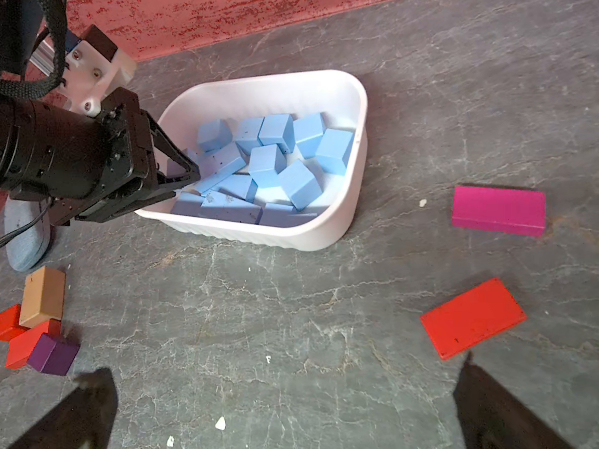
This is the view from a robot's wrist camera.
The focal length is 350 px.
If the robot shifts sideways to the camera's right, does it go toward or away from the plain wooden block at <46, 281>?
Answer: away from
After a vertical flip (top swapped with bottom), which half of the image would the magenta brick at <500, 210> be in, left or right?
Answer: right
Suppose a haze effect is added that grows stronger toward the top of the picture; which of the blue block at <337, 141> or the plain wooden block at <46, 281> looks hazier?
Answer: the blue block
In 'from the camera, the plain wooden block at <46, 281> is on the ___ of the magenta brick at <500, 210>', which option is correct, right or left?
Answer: left
